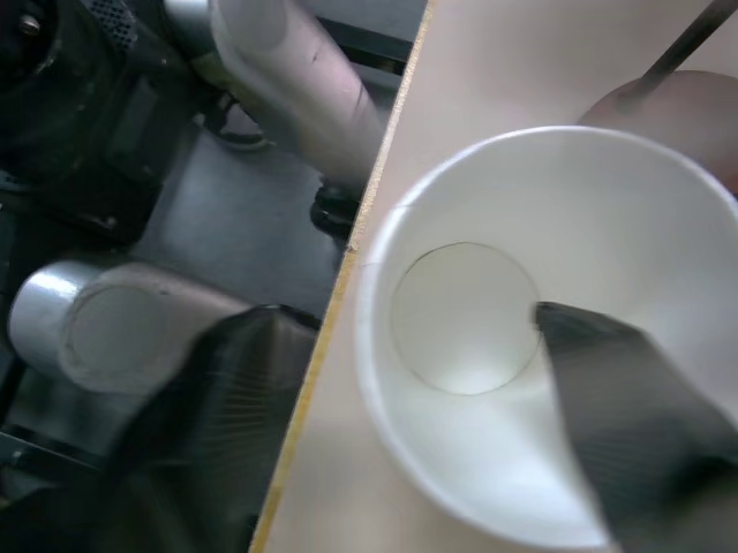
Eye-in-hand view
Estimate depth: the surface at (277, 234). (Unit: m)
0.954 meters from the camera.
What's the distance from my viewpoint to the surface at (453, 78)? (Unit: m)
Close to 0.176 meters.
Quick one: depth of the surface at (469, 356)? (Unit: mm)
146 millimeters, roughly.
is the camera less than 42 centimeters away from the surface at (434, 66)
yep
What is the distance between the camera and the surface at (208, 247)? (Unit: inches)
I'd say 37.7 inches.
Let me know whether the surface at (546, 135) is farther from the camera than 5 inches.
nope
